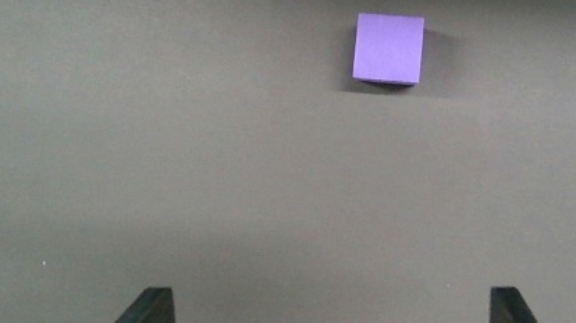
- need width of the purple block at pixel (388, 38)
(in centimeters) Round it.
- 6 centimeters
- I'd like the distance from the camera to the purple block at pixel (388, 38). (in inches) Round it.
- 19 inches
